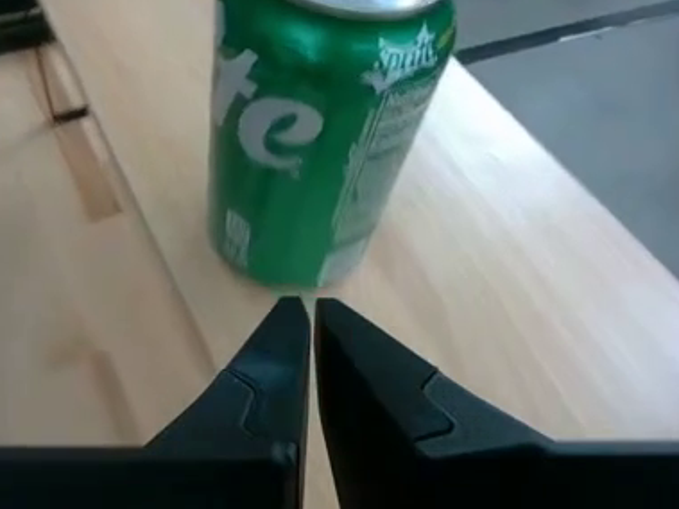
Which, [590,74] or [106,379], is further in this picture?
[590,74]

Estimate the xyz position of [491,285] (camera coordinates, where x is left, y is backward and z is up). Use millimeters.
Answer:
(-61, -246, -12)

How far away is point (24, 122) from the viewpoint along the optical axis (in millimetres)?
425

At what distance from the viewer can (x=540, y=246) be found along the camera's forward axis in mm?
263

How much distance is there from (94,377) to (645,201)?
173.7cm

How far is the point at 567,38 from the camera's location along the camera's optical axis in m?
2.134

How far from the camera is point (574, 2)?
2.273 meters

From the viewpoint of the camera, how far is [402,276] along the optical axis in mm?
240

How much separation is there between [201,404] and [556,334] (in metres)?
0.201

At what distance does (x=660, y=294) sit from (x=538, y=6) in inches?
88.74

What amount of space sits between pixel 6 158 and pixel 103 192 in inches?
3.16

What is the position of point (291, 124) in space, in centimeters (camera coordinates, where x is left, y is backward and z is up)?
(1.3, -15.7, 3.5)

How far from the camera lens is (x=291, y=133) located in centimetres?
16.0

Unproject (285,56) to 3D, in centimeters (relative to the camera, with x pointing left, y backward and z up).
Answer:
(1.4, -14.3, 5.0)

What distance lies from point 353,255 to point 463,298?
0.051m

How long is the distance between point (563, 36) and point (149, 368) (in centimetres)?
217.6

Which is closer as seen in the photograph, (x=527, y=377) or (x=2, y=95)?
(x=527, y=377)

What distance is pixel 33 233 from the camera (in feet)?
1.230

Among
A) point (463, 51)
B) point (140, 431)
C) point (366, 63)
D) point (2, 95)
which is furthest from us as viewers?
point (463, 51)

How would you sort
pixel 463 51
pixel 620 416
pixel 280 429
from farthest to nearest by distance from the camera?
pixel 463 51
pixel 620 416
pixel 280 429

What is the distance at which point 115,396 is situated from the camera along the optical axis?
329 millimetres

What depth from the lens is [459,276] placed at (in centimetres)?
24.5

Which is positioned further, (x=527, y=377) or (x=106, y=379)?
(x=106, y=379)
